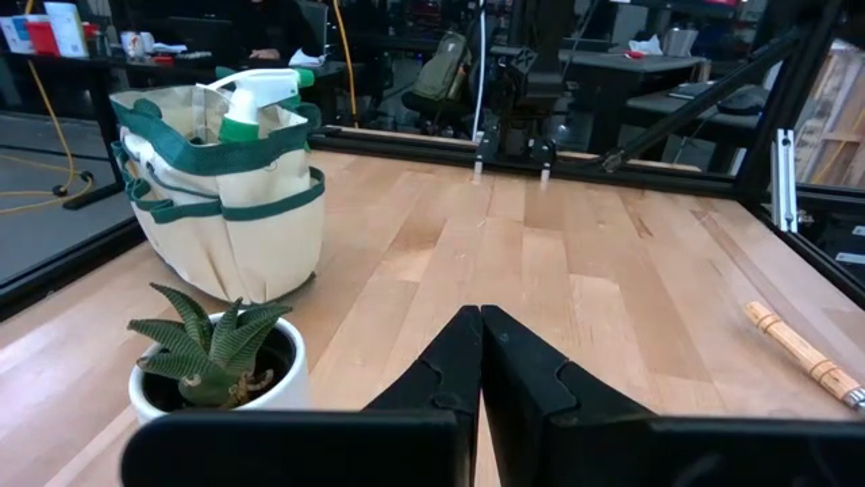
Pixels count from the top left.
Which side edge of the image, left or right, would the bag located at (226,200) reach first if pushed sideways along the shortest route out? left
If the image were wrongly displayed as its mirror image, which way would one look from the pale wooden handle located at (821,367) to find the bottle located at (265,87), right or left? right
Turn the image a quarter turn anticlockwise: which of the pale wooden handle located at (821,367) or the bottle located at (265,87) is then nearer the right-hand edge? the pale wooden handle
Suppose a camera move to centre the bag located at (226,200) is too large. Which side of centre will the bag located at (226,200) end up on, right or left? right
Would someone who claims the bottle located at (265,87) lies right of the image centre be mistaken? yes
